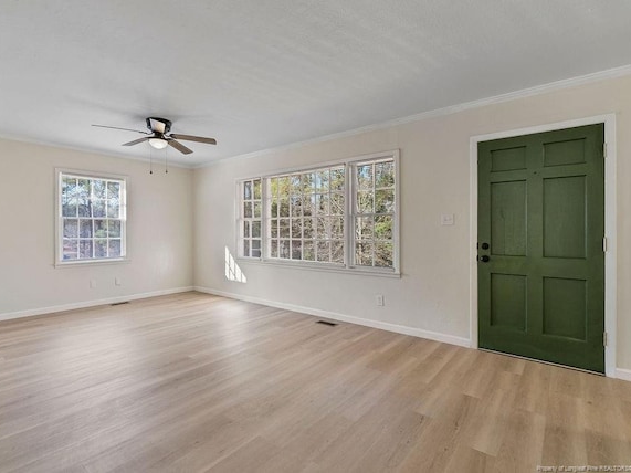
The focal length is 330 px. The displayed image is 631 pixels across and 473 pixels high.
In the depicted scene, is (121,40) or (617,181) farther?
(617,181)

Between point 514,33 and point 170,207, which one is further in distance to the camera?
point 170,207

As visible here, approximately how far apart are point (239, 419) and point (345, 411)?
723 millimetres

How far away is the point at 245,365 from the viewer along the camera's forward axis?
303 cm

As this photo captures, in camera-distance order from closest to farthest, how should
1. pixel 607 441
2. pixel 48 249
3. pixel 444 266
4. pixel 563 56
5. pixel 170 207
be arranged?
pixel 607 441 → pixel 563 56 → pixel 444 266 → pixel 48 249 → pixel 170 207

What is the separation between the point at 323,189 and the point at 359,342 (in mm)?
2209

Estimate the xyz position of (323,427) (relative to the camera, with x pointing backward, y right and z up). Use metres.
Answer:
(-2.10, 0.05, -1.22)

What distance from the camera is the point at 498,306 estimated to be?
343 centimetres

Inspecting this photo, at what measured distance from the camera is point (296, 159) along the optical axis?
5027mm

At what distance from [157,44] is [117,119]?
75.4 inches

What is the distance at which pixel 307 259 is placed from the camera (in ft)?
16.5

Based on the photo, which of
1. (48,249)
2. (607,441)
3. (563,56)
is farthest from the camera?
(48,249)

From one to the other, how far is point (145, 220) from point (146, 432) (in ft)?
15.5

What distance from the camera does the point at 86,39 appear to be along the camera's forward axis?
2.20 meters

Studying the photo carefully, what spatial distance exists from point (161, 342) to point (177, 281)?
10.1 feet

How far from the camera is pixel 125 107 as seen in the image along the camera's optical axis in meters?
3.42

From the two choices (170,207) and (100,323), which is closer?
(100,323)

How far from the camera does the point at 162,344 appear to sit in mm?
3538

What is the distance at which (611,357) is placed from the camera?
2.87 metres

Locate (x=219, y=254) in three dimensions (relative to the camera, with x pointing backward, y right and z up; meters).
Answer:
(-6.20, -1.85, -0.35)

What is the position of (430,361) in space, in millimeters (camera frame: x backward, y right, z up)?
(-3177, 1090, -1196)

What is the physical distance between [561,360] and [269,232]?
4056 millimetres

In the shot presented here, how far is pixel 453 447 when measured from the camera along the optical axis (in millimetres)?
1934
